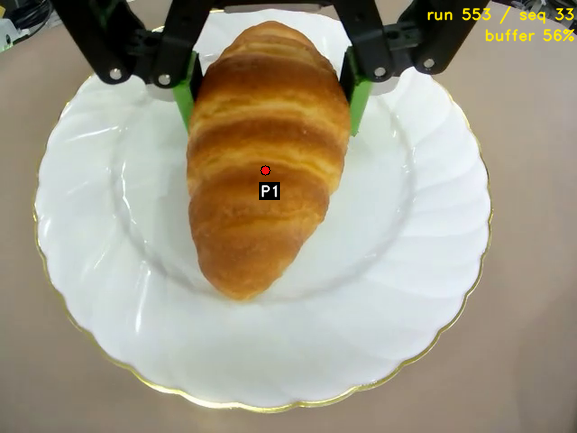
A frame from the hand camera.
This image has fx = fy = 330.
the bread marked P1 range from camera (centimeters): 10.1
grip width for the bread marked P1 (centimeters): 5.7
